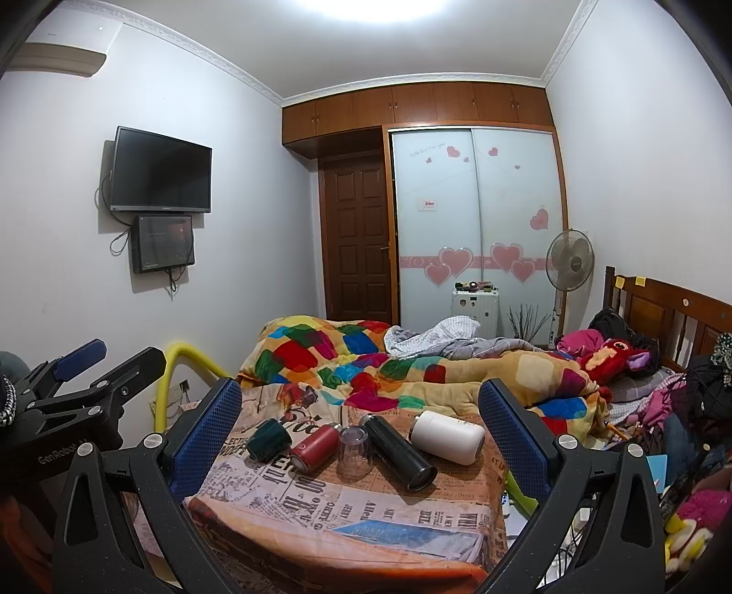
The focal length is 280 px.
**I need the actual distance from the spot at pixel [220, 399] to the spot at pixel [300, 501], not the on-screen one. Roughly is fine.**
Somewhere around 45 centimetres.

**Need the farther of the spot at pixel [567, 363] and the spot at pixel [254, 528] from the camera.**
I'd go with the spot at pixel [567, 363].

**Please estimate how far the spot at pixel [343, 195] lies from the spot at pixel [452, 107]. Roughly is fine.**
Somewhere around 153 centimetres.

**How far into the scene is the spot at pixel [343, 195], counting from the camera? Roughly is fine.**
Somewhere near 298 centimetres.

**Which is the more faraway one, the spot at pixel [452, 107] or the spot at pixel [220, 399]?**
Looks like the spot at pixel [452, 107].

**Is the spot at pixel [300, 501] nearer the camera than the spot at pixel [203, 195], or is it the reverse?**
The spot at pixel [300, 501] is closest.

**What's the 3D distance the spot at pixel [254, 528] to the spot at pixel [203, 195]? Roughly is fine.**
Just about 170 centimetres.

